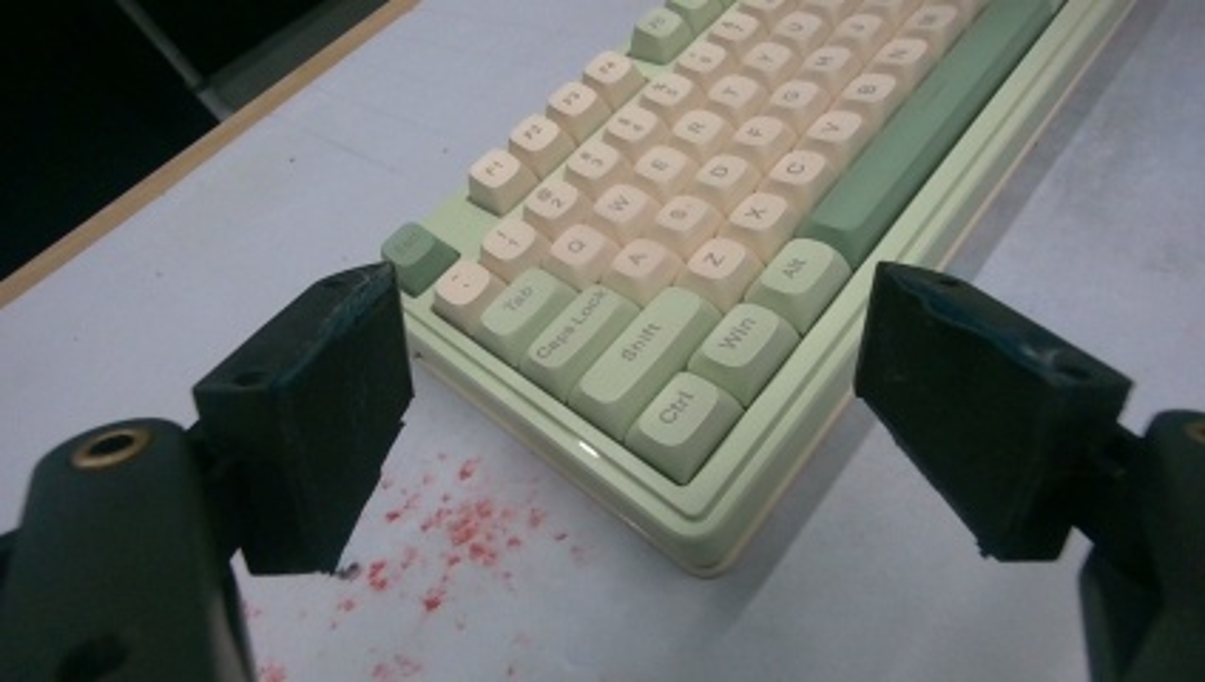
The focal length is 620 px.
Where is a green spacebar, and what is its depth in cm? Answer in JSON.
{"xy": [856, 214], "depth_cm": 15.6}
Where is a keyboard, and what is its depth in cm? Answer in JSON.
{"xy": [771, 149], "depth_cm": 17.8}
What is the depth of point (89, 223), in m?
0.409
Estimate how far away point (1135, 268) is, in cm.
15.4
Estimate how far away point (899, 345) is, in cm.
9.3
